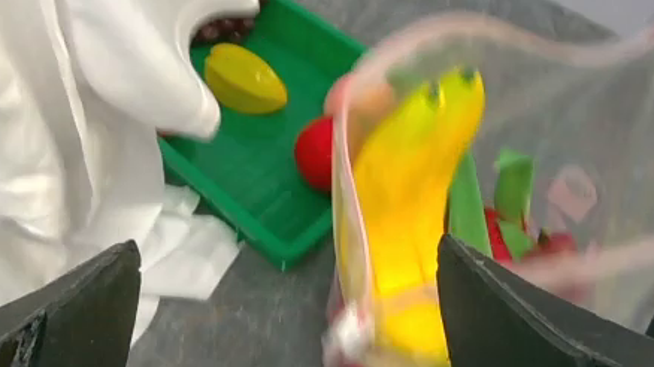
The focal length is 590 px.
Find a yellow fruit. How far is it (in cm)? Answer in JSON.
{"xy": [244, 82], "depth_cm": 60.3}
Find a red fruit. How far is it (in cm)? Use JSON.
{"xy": [312, 145], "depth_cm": 53.8}
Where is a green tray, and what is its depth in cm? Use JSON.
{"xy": [244, 172], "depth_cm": 59.1}
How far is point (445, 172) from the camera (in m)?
0.276
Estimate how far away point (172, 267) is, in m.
0.511
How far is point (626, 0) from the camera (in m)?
0.756
